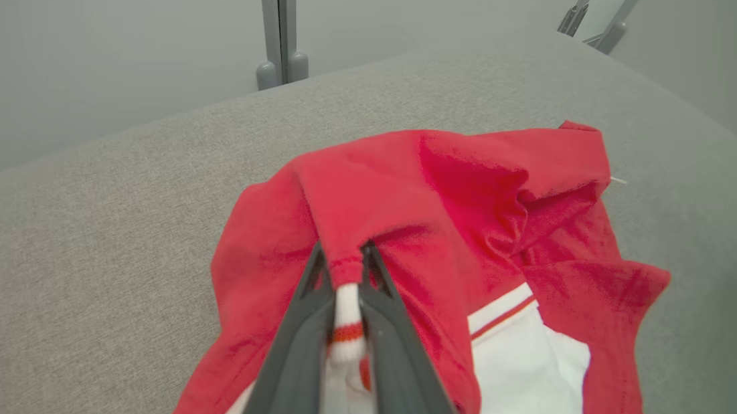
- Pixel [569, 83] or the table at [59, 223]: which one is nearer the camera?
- The table at [59, 223] is nearer the lens.
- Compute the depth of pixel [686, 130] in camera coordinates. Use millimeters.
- It's roughly 408 mm from the lens.
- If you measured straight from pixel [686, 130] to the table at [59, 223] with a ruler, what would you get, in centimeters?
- Roughly 65.1 cm.
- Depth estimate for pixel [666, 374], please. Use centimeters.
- Around 22.0 cm.
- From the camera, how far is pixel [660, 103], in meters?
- Roughly 0.443 m from the viewpoint.
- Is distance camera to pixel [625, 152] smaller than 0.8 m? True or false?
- True
